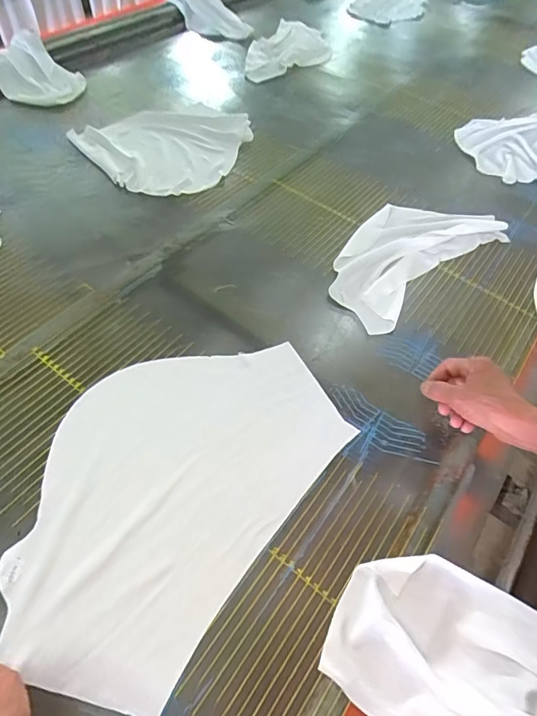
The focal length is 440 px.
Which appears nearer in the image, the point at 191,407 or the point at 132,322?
the point at 191,407

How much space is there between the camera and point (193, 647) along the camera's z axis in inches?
15.16

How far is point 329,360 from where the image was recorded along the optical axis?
57.0 cm

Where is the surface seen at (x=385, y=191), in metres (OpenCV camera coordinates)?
(0.208, -0.295, 0.776)

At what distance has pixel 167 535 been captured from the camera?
0.43 meters

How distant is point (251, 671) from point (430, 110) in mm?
1190

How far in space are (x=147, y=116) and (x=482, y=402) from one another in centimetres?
79.1

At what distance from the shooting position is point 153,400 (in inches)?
20.06

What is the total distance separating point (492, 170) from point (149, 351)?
0.77 metres

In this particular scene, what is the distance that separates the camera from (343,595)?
0.41 m

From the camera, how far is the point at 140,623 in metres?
0.39

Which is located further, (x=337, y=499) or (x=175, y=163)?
(x=175, y=163)

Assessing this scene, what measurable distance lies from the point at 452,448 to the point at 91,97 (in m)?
0.94

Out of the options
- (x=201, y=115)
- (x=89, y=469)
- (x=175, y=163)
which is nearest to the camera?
(x=89, y=469)

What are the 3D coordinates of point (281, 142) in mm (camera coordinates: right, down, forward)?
(24, -414, 845)

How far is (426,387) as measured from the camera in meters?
0.54

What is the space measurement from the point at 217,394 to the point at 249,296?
0.537 ft

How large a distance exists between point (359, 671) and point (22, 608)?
30.3 cm

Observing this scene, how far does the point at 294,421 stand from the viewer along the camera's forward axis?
1.698ft

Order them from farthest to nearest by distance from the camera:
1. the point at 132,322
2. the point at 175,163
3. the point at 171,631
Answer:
the point at 175,163
the point at 132,322
the point at 171,631

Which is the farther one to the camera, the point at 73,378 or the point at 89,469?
the point at 73,378

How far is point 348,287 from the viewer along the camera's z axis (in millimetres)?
628

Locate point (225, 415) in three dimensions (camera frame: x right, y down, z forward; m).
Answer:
(-0.051, 0.067, 0.510)
